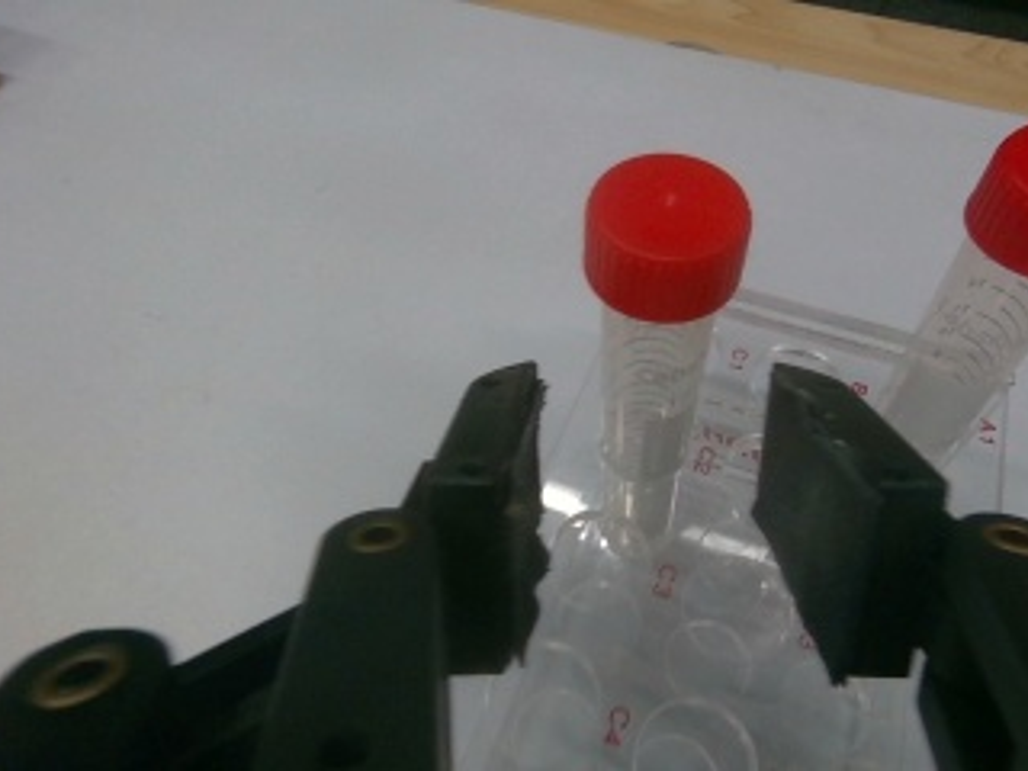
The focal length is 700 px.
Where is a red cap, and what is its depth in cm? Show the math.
Location: (666, 213)
Opposite edges: (668, 155), (668, 322)
Size in pixels = 322 - 155 = 167 px
Actual size ≈ 2.1 cm
Depth = focal length * actual size / size in pixels = 700 * 2.1 / 167 = 8.8 cm
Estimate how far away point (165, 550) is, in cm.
19.4
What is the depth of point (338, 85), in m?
0.319
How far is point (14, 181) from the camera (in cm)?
28.6
